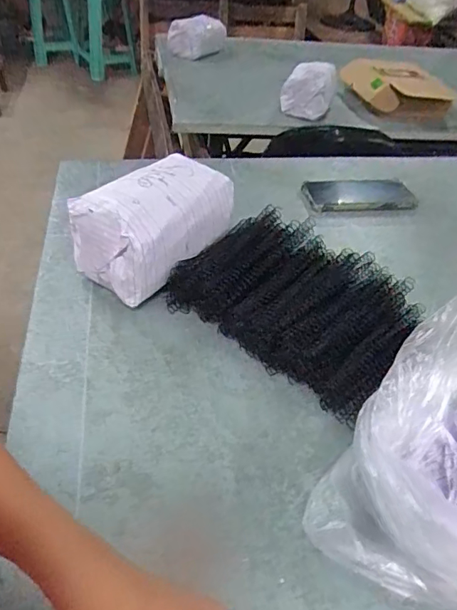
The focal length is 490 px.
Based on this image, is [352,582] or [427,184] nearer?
[352,582]

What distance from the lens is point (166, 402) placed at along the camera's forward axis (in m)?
0.457

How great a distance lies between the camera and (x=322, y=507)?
37.6 cm

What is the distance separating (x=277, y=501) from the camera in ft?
1.290

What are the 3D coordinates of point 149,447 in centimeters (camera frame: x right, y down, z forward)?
(-6.9, 12.4, 41.8)

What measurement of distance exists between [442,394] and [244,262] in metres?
0.247

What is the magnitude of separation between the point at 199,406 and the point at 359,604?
204 mm

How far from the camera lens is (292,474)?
414mm

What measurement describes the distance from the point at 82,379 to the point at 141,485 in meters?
0.133

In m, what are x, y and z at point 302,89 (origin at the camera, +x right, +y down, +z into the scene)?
(0.212, -0.623, 1.449)

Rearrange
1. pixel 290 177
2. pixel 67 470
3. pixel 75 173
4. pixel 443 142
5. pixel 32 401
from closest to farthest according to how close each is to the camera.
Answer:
pixel 67 470, pixel 32 401, pixel 75 173, pixel 290 177, pixel 443 142

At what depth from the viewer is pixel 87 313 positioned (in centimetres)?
54.3

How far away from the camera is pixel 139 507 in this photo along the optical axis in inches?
14.96

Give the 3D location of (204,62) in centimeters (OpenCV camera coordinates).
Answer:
(-9.7, -96.8, 198.9)

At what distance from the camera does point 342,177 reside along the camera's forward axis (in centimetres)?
86.4

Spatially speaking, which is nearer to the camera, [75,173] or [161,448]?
[161,448]

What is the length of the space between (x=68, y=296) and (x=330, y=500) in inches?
14.39

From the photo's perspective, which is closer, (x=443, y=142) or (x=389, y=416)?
(x=389, y=416)

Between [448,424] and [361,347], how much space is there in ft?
0.383

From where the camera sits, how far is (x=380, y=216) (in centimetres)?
78.9

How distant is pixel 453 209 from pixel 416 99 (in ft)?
2.894

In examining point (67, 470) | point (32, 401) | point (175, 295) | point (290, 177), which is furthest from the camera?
point (290, 177)

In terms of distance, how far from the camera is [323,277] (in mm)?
541
